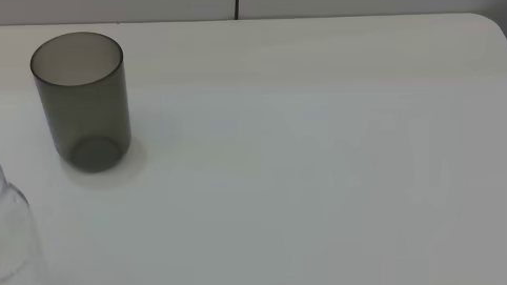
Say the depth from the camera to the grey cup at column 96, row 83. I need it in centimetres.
I'd estimate 46 centimetres.

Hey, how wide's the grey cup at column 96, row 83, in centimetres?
Approximately 7 centimetres.

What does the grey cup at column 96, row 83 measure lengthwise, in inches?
My estimate is 4 inches.

